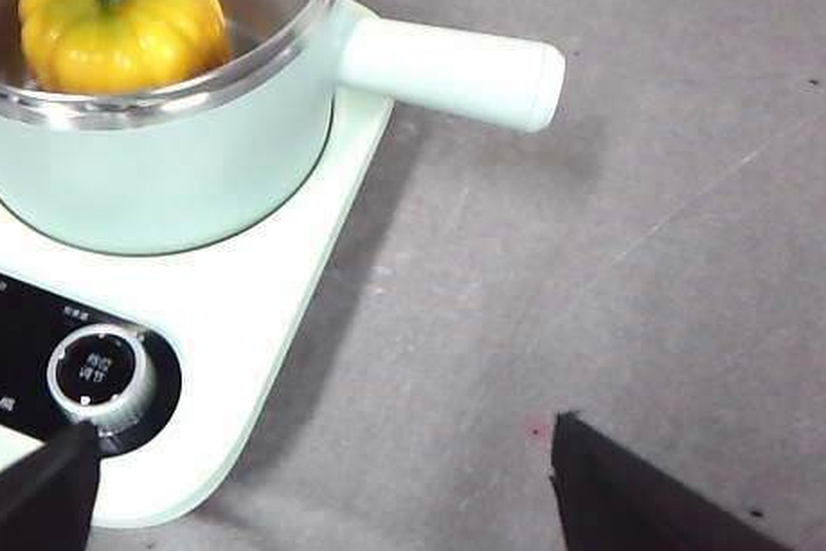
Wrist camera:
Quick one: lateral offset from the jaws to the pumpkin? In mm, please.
left: 77 mm

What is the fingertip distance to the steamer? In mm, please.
approx. 164 mm

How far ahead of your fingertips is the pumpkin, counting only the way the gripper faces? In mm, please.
approx. 218 mm

